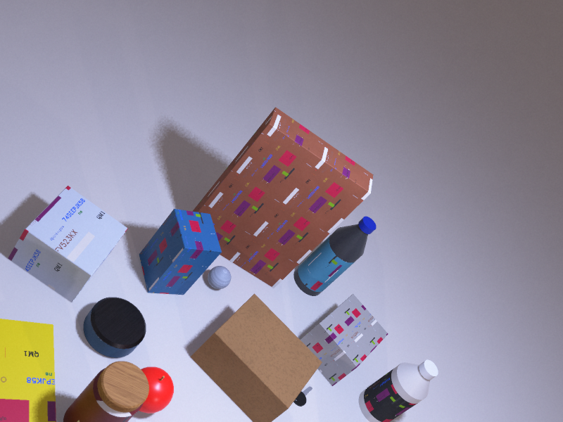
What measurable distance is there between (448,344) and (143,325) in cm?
73.4

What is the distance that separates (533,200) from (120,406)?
1.738 metres

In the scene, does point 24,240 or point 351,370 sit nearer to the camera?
point 24,240

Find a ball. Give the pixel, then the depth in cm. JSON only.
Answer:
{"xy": [219, 277], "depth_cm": 118.1}

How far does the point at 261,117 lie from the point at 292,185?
518 millimetres

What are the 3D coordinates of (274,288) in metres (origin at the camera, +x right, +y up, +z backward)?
(-0.012, -0.141, -1.294)

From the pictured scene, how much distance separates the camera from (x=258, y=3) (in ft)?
6.537

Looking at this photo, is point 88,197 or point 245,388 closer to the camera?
point 245,388

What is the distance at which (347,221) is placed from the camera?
156.3 centimetres

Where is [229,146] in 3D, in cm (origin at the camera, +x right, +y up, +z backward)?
(-10.9, 13.6, -148.7)

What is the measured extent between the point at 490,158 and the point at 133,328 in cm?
155.6

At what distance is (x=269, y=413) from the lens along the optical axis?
105.5 centimetres

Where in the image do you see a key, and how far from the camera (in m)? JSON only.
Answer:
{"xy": [302, 397], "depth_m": 1.162}

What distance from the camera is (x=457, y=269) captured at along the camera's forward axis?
5.601ft

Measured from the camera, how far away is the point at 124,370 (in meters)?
0.860

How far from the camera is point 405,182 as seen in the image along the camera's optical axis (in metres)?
1.828

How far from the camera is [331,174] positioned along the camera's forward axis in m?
1.118

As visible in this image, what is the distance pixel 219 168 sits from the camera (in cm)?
142.2

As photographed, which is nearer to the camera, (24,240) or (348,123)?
(24,240)
